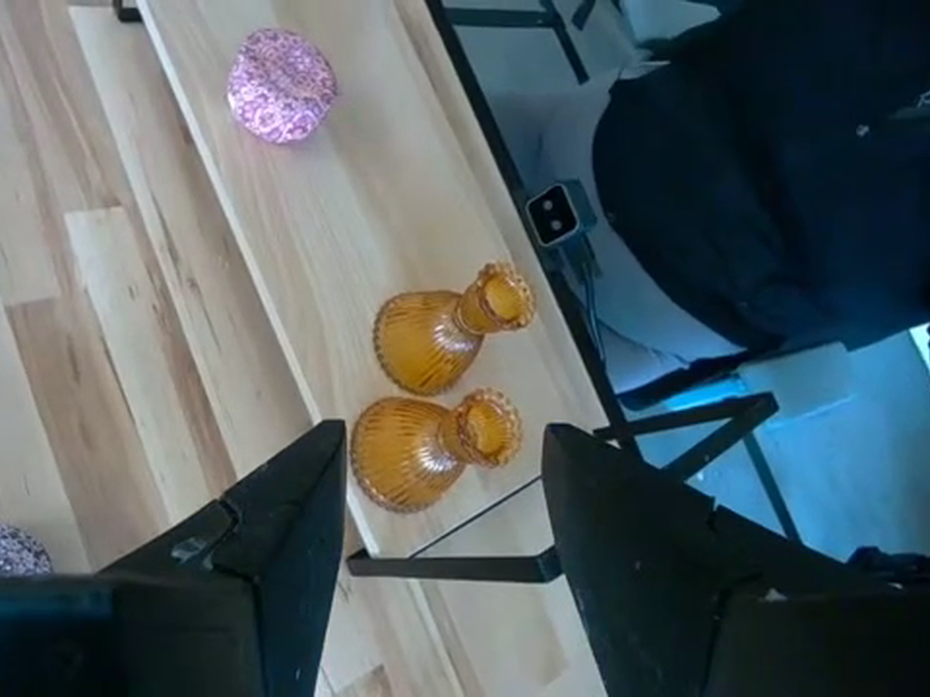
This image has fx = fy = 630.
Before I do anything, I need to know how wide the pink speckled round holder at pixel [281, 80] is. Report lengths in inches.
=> 2.3 in or so.
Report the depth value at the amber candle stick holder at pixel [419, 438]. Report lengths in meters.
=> Approximately 0.347 m.
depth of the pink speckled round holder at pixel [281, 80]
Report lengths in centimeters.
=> The pink speckled round holder at pixel [281, 80] sits about 37.1 cm away.
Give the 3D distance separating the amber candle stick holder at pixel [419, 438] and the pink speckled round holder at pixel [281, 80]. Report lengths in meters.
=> Looks like 0.225 m.
